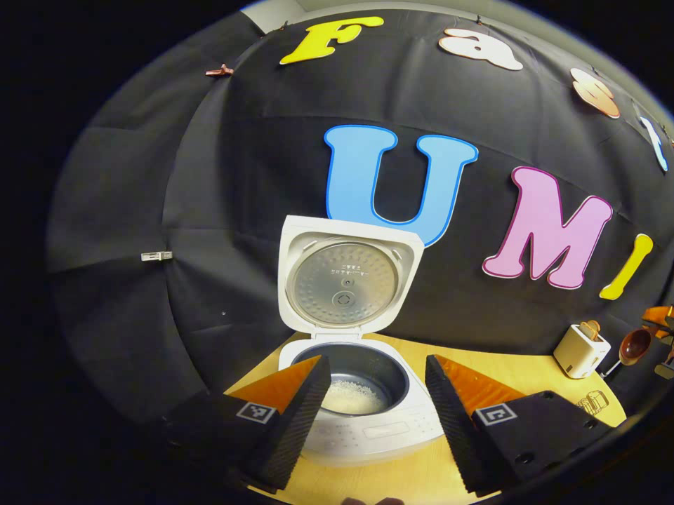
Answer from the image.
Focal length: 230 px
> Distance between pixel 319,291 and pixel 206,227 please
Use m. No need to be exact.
0.44
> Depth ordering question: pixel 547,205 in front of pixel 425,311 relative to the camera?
Yes.
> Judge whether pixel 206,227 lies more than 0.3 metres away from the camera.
Yes.
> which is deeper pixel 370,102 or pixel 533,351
pixel 533,351
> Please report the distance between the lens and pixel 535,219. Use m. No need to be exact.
0.33
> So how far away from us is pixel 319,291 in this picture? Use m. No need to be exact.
0.37
